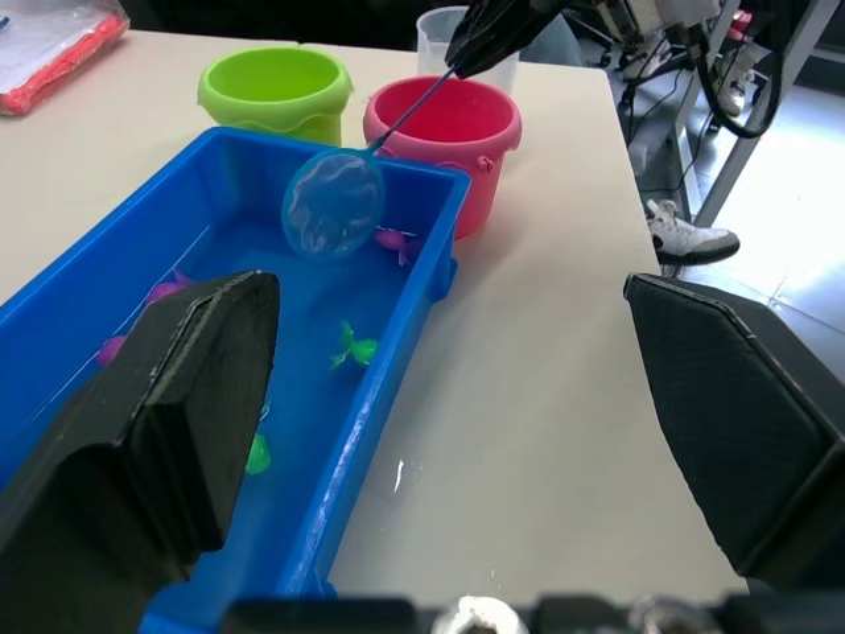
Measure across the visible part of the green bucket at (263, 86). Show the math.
Physical size ≈ 11.3 cm
Edges: (202, 75), (346, 101)
Apparent size = sqrt((346 - 202)^2 + (101 - 75)^2) = 146 px
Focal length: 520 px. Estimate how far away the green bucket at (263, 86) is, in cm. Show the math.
Distance = focal length * physical size / apparent size = 520 * 11.3 / 146 = 40.2 cm
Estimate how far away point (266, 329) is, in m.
0.089
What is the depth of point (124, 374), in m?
0.060
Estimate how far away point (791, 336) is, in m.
0.068
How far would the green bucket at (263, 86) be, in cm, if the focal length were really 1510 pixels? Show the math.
Distance = focal length * physical size / apparent size = 1510 * 11.3 / 146 = 116.9 cm
